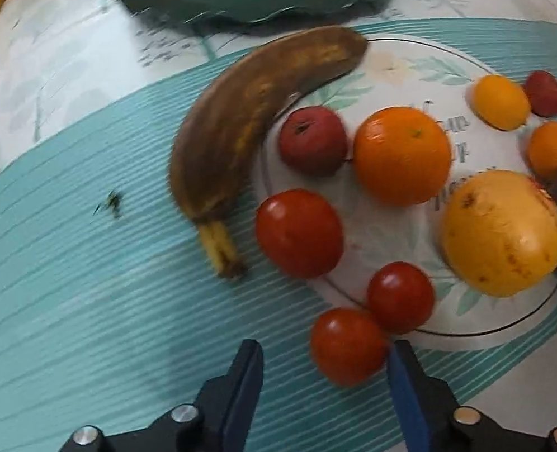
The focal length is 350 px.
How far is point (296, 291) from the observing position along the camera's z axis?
0.469ft

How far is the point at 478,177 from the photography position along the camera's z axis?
0.12 metres

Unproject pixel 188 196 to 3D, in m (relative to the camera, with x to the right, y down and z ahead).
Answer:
(-0.036, -0.012, 0.135)

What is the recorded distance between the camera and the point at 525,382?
0.398 feet

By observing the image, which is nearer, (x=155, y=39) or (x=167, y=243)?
(x=167, y=243)

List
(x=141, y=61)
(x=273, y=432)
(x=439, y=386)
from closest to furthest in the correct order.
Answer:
(x=439, y=386) → (x=273, y=432) → (x=141, y=61)

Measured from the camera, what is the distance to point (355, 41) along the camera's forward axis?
6.61 inches

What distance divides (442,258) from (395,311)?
0.151 feet

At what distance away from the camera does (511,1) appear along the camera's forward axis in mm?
245

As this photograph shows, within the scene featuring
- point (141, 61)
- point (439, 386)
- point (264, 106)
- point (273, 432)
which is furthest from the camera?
point (141, 61)

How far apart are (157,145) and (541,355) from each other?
0.23 meters

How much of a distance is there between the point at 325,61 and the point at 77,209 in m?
0.15

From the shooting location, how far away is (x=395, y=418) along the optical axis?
4.76 inches

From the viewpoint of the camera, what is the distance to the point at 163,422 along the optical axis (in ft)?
0.23

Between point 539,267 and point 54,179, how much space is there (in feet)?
0.79

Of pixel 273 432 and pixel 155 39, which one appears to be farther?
pixel 155 39

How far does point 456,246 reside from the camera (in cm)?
12.1

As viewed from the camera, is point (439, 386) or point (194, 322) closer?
point (439, 386)

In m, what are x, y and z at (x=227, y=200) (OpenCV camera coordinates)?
(-0.021, -0.010, 0.140)

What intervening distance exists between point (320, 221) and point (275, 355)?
2.25 inches

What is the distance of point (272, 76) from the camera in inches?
5.86

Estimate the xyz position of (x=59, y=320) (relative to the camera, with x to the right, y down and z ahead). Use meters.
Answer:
(-0.110, 0.043, 0.141)

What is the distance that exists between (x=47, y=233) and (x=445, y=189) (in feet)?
0.69
